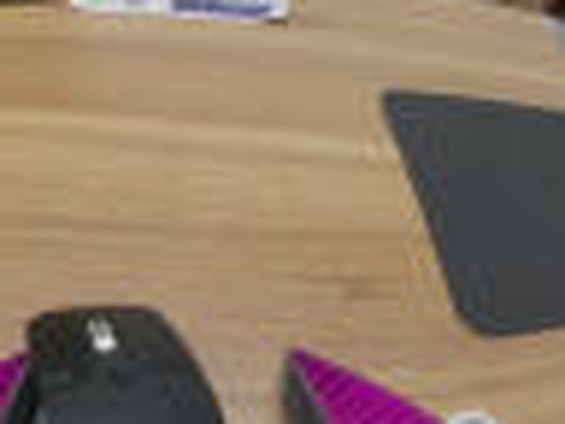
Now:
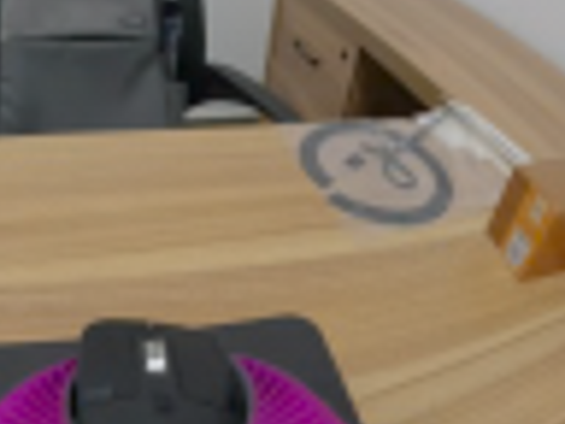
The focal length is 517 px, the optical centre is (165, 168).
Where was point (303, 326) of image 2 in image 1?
out of view
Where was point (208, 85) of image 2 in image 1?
out of view
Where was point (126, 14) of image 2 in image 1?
out of view
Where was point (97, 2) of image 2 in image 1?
out of view
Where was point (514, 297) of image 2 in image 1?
out of view
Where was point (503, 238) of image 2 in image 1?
out of view
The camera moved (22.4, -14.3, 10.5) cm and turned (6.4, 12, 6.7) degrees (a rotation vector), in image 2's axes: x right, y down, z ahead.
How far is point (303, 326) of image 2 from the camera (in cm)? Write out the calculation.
In image 1: out of view, so can't triangulate
Depth: about 31.7 cm
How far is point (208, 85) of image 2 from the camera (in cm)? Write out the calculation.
In image 1: out of view, so can't triangulate
Depth: about 98.4 cm
